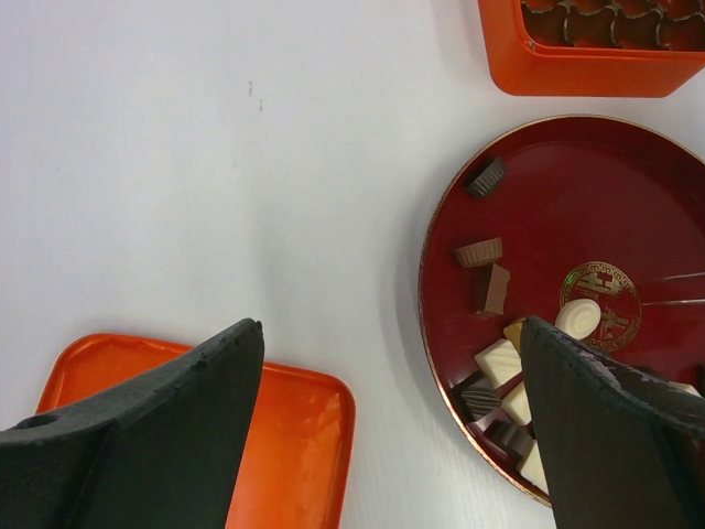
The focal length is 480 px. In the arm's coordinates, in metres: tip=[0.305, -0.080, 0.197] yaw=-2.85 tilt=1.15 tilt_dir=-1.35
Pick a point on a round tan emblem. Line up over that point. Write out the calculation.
Round tan emblem: pixel (597, 281)
Spot straight below the gripper: (349, 363)
Offset right in the picture ≈ 0.192 m
Offset up in the picture ≈ 0.065 m
Picture right, in the arm's axes = (cos(yaw), sin(yaw)) = (cos(-2.85), sin(-2.85)) = (-0.958, -0.287)
Picture up, in the arm's axes = (-sin(yaw), cos(yaw)) = (0.287, -0.958)
Move = offset right × picture right + offset up × picture up = 0.192 × (-0.958, -0.287) + 0.065 × (0.287, -0.958) = (-0.165, -0.117) m
Target = tip + move = (0.305, -0.080) + (-0.165, -0.117) = (0.140, -0.197) m
Length of the move = √((-0.165)² + (-0.117)²) = 0.202 m
Lined up to begin with (within 0.02 m)? 0.202 ≥ 0.02, so no
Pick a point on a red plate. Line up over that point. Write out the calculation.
Red plate: pixel (614, 214)
Spot straight below the gripper: (349, 363)
Offset right in the picture ≈ 0.214 m
Offset up in the picture ≈ 0.122 m
Picture right, in the arm's axes = (cos(yaw), sin(yaw)) = (cos(-2.85), sin(-2.85)) = (-0.958, -0.287)
Picture up, in the arm's axes = (-sin(yaw), cos(yaw)) = (0.287, -0.958)
Move = offset right × picture right + offset up × picture up = 0.214 × (-0.958, -0.287) + 0.122 × (0.287, -0.958) = (-0.170, -0.178) m
Target = tip + move = (0.305, -0.080) + (-0.170, -0.178) = (0.135, -0.258) m
Length of the move = √((-0.170)² + (-0.178)²) = 0.246 m
Lined up to begin with (within 0.02 m)? 0.246 ≥ 0.02, so no
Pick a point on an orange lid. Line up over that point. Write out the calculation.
Orange lid: pixel (300, 441)
Spot straight below the gripper: (349, 363)
Offset right in the picture ≈ -0.032 m
Offset up in the picture ≈ -0.050 m
Picture right, in the arm's axes = (cos(yaw), sin(yaw)) = (cos(-2.85), sin(-2.85)) = (-0.958, -0.287)
Picture up, in the arm's axes = (-sin(yaw), cos(yaw)) = (0.287, -0.958)
Move = offset right × picture right + offset up × picture up = -0.032 × (-0.958, -0.287) + (-0.050) × (0.287, -0.958) = (0.016, 0.057) m
Target = tip + move = (0.305, -0.080) + (0.016, 0.057) = (0.321, -0.023) m
Length of the move = √(0.016² + 0.057²) = 0.059 m
Lined up to begin with (within 0.02 m)? 0.059 ≥ 0.02, so no
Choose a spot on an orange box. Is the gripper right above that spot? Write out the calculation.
Orange box: pixel (535, 68)
Spot straight below the gripper: (349, 363)
Offset right in the picture ≈ 0.137 m
Offset up in the picture ≈ 0.225 m
Picture right, in the arm's axes = (cos(yaw), sin(yaw)) = (cos(-2.85), sin(-2.85)) = (-0.958, -0.287)
Picture up, in the arm's axes = (-sin(yaw), cos(yaw)) = (0.287, -0.958)
Move = offset right × picture right + offset up × picture up = 0.137 × (-0.958, -0.287) + 0.225 × (0.287, -0.958) = (-0.067, -0.255) m
Target = tip + move = (0.305, -0.080) + (-0.067, -0.255) = (0.238, -0.335) m
Length of the move = √((-0.067)² + (-0.255)²) = 0.264 m
Lined up (within 0.02 m)? 0.264 ≥ 0.02, so no
